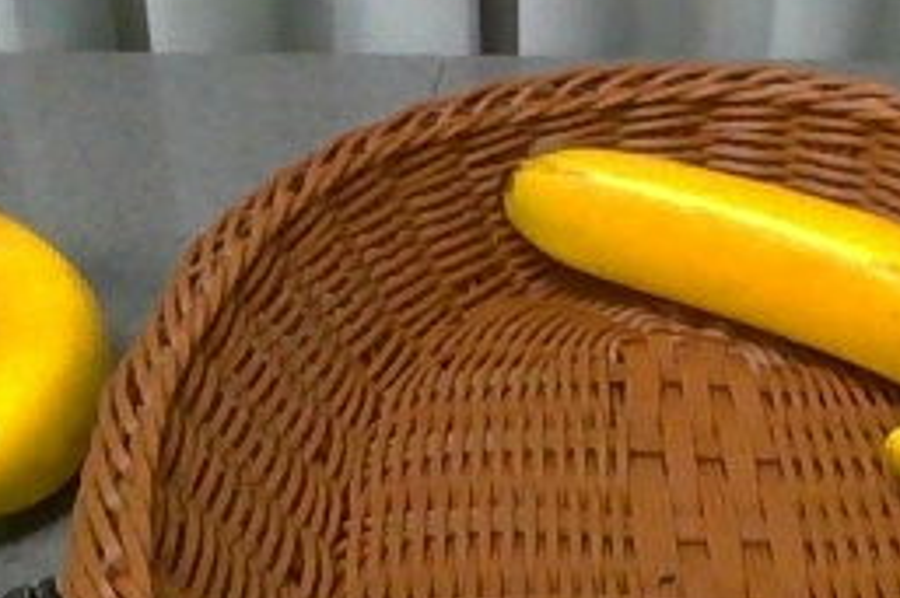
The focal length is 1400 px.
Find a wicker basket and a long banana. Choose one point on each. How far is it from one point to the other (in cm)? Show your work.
Wicker basket: at (502, 578), depth ≈ 32.2 cm
Long banana: at (814, 271), depth ≈ 37.2 cm
Difference in the image plane ≈ 11.0 cm
Depth difference = 37.2 - 32.2 = 5.0 cm
Total distance = √(difference in the image plane² + depth difference²) = √(11.0² + 5.0²) = 12.1 cm
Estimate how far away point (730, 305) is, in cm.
39.2
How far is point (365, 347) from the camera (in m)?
0.382
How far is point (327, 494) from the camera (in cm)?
33.8
